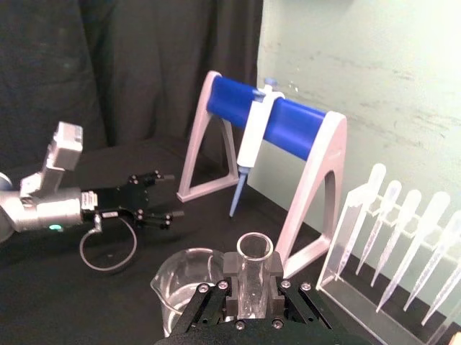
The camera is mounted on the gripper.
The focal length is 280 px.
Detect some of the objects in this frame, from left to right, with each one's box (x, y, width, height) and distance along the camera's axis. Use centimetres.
1. glass beaker: [151, 248, 72, 88], 35.6 cm
2. blue and white pipette stand: [177, 71, 170, 206], 48.0 cm
3. plastic transfer pipette: [229, 78, 55, 139], 42.2 cm
4. white micropipette: [335, 163, 51, 117], 34.0 cm
5. white micropipette: [356, 180, 46, 95], 33.4 cm
6. white micropipette: [371, 190, 50, 97], 31.7 cm
7. white micropipette: [376, 192, 74, 121], 29.2 cm

